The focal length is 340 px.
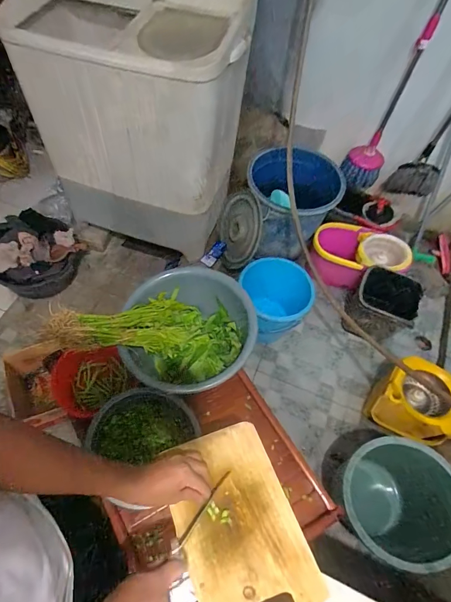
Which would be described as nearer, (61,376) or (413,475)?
(61,376)

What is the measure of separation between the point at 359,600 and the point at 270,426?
1.103 ft

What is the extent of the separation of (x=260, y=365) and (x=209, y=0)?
1326mm

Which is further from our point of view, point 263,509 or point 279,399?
point 279,399

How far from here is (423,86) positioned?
5.358ft

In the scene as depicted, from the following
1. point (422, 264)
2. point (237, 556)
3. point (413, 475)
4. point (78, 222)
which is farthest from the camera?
point (422, 264)

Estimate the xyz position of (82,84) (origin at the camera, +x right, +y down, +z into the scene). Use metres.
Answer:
(-0.470, -0.693, 1.121)

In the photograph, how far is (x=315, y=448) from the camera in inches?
55.61

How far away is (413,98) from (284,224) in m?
0.761

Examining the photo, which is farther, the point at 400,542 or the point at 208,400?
the point at 400,542

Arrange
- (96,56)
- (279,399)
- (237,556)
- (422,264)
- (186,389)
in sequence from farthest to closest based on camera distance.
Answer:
(422,264) → (279,399) → (96,56) → (186,389) → (237,556)

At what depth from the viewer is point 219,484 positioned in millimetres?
526

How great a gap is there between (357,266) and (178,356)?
121.9cm

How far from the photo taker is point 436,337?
1742 millimetres

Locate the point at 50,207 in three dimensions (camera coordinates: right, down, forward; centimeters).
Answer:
(-88.3, -45.9, 165.9)

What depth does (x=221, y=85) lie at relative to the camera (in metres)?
1.180

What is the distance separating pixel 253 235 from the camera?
166.8 centimetres

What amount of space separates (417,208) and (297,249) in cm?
65.8

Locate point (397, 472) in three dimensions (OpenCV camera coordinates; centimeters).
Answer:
(56.4, 58.1, 116.1)

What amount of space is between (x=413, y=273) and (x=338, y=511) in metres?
1.493

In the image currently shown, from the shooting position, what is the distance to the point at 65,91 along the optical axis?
3.846 feet

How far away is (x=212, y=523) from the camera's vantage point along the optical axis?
0.500 m

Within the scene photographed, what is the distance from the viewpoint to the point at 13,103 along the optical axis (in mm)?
1506
